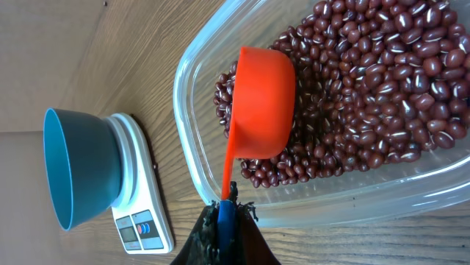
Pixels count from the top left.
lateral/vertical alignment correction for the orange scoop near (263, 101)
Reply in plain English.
Go 0.014 meters right and 0.037 meters up.
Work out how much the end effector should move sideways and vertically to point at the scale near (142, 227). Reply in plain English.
Translate 0.132 meters left and 0.198 meters down.
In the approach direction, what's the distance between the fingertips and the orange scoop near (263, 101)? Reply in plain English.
Roughly 0.036 meters ahead of the tips.
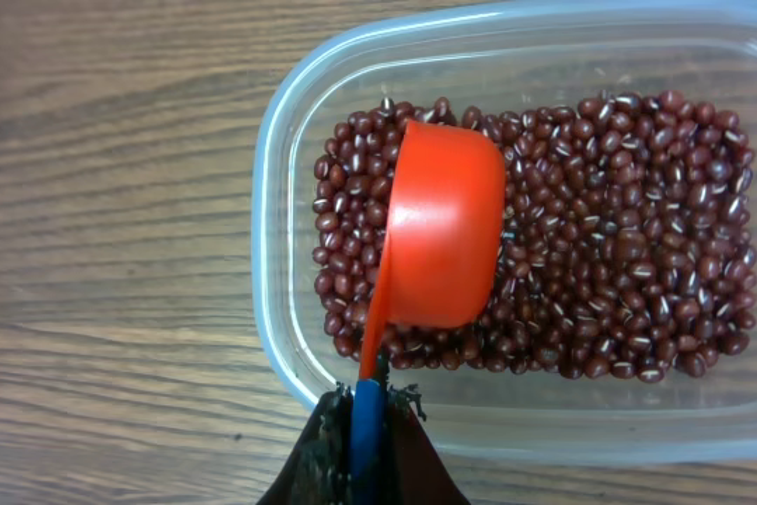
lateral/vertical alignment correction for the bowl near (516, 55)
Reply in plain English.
Go 0.057 meters right and 0.066 meters up.
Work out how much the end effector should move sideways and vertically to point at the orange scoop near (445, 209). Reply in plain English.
Translate 0.016 meters right and 0.035 meters up.
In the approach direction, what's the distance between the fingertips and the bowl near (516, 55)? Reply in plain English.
Roughly 0.136 meters ahead of the tips.
